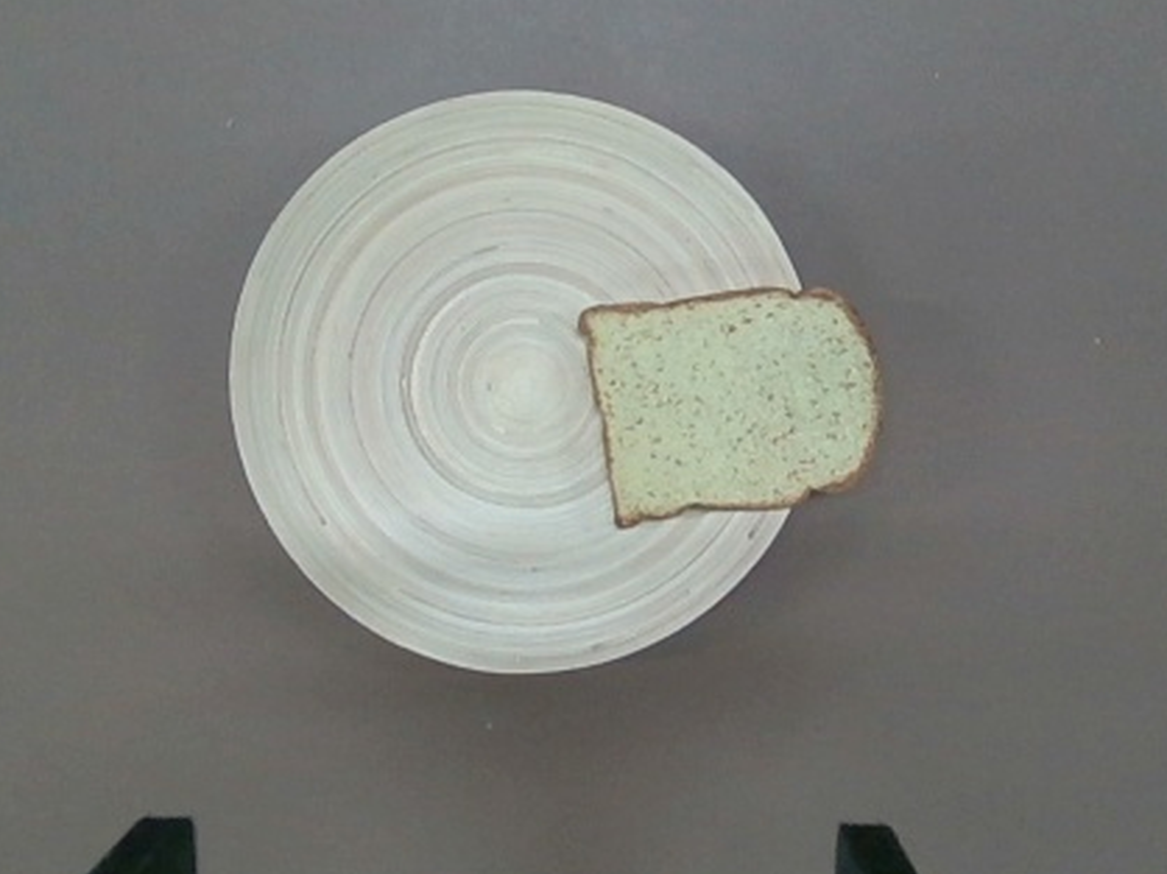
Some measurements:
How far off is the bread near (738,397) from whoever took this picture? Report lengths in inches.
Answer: 21.1 in
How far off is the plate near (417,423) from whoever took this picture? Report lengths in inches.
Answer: 22.8 in
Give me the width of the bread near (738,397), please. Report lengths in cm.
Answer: 13.7 cm
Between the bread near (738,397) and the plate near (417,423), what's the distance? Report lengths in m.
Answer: 0.172 m
